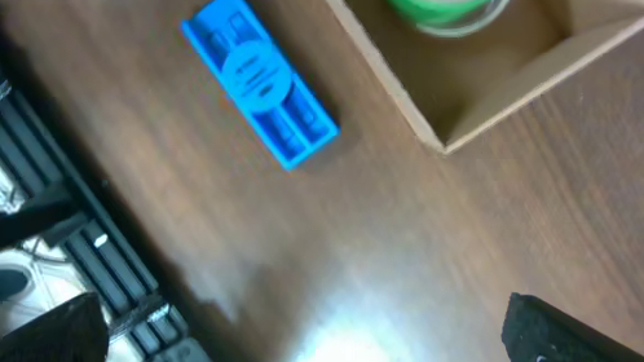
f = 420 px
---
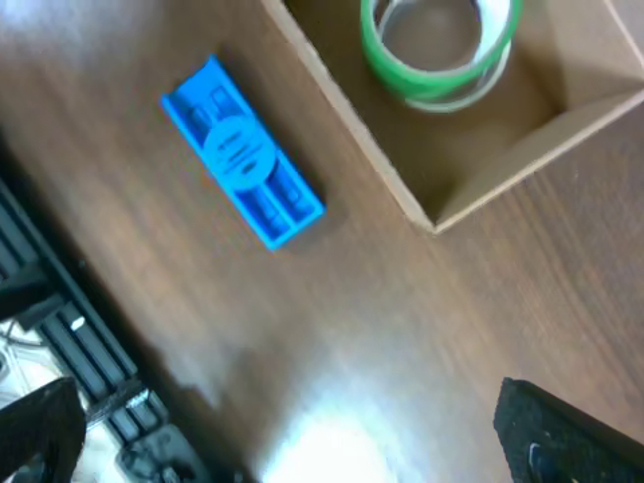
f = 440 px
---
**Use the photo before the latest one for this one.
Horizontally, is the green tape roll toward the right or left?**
right

